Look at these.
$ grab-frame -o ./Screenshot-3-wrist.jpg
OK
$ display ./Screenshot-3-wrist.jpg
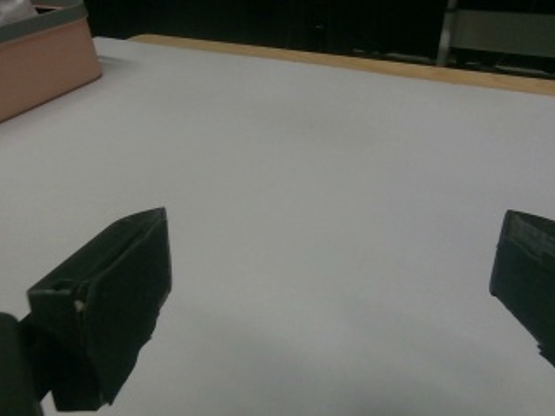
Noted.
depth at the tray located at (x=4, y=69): 40.3 cm
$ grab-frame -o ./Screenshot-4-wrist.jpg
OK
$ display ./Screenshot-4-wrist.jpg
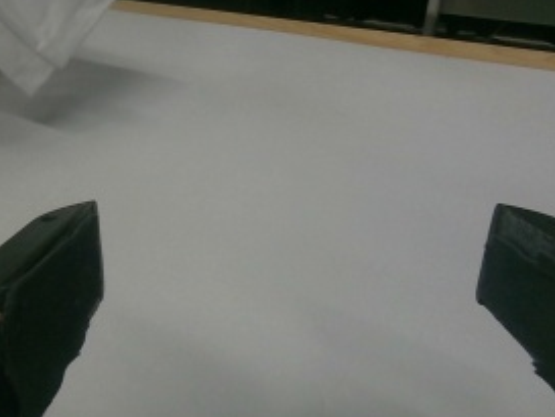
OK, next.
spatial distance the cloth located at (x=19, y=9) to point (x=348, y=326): 29.8 cm
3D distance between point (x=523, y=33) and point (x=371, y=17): 76.6 cm
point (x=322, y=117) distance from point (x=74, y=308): 28.6 cm
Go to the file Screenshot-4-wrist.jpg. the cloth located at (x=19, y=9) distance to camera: 29.0 cm
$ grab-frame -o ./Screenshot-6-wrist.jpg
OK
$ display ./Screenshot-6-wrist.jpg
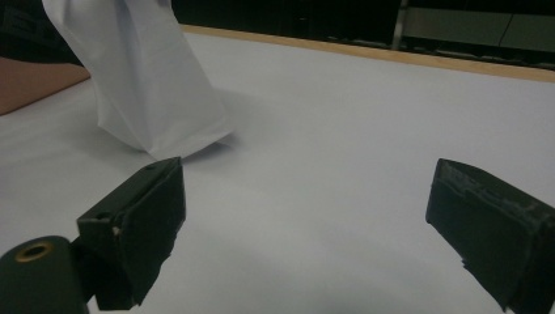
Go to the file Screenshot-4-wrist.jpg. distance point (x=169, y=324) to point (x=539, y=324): 15.9 cm
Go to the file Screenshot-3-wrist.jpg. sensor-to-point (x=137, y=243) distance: 7.2 cm
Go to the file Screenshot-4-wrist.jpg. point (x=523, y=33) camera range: 161.1 cm
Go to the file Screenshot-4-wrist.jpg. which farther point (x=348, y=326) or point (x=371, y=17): point (x=371, y=17)
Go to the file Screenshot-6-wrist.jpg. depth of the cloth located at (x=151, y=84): 23.7 cm
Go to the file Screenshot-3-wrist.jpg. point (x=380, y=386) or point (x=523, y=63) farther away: point (x=523, y=63)
